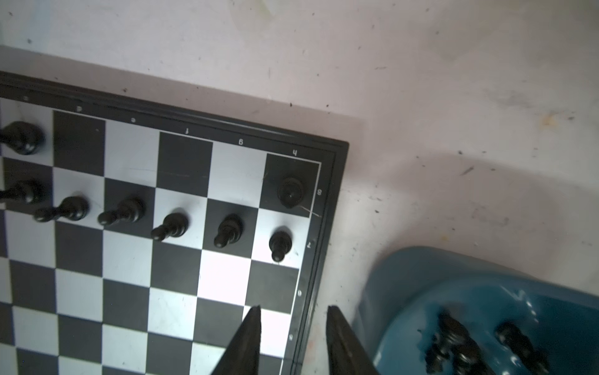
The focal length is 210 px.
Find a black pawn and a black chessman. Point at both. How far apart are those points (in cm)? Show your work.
Black pawn: pixel (175, 223), depth ≈ 14.0 cm
Black chessman: pixel (231, 225), depth ≈ 14.0 cm
Difference in the image plane ≈ 3.7 cm
Depth difference = 14.0 - 14.0 = 0.0 cm
Total distance = sqrt(difference in the image plane^2 + depth difference^2) = sqrt(3.7^2 + 0.0^2) = 3.7 cm
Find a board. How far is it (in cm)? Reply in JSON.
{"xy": [115, 302], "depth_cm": 15.9}
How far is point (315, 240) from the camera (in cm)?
14.7
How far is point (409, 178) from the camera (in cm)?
15.8
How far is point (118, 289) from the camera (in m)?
0.157
